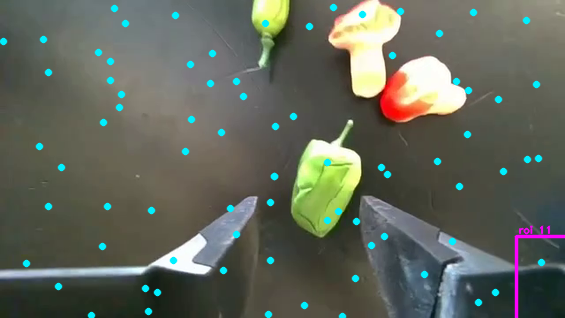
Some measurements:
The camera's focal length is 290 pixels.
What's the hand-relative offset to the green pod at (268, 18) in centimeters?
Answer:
left 1.9, up 7.0, forward 4.4
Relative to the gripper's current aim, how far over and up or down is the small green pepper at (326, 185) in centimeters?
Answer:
right 0.5, up 0.6
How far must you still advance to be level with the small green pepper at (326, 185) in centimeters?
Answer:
0.8
